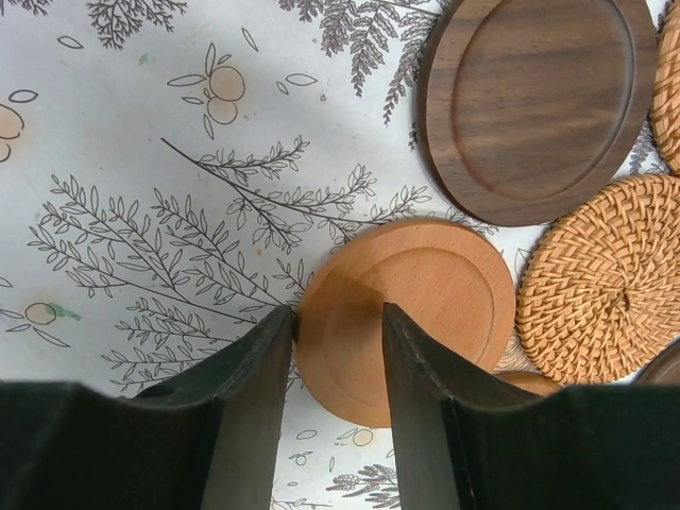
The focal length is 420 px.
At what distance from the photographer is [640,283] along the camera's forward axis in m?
0.18

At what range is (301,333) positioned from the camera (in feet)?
0.49

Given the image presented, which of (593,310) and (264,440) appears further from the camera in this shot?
(593,310)

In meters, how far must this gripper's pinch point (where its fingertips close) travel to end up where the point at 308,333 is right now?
0.01

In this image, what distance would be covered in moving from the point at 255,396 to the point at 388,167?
0.09m

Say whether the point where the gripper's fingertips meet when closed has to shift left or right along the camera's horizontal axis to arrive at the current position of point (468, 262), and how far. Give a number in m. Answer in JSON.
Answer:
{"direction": "right", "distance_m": 0.049}

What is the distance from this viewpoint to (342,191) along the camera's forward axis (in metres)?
0.14

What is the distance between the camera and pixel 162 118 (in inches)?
4.76

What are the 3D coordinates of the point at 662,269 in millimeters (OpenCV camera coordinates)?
(142, 4, 182)

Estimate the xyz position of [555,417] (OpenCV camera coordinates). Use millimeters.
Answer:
(19, 14, 36)

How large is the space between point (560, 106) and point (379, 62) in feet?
0.21

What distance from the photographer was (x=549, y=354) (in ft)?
0.60

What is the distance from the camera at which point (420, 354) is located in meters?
0.10

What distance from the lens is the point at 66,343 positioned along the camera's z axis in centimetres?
13.8

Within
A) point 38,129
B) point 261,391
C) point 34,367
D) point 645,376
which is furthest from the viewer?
point 645,376

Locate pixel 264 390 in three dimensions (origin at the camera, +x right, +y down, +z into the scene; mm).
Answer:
(-17, 30, 95)

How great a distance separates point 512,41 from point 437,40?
2.6cm

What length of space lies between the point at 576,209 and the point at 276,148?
0.12m

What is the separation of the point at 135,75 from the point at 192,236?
0.160 feet

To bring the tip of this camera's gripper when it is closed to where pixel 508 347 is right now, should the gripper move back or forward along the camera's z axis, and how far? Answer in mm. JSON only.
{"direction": "forward", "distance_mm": 36}

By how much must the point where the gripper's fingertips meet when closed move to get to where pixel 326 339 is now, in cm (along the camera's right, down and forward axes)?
(-0.4, 1.0, 0.3)

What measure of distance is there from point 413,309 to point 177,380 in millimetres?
97

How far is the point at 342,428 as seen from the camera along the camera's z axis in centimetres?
17.8

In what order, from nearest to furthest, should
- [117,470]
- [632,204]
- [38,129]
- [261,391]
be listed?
[117,470]
[261,391]
[38,129]
[632,204]

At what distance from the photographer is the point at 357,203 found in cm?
14.4

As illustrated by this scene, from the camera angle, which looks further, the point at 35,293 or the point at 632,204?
the point at 632,204

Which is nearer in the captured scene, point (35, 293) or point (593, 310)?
point (35, 293)
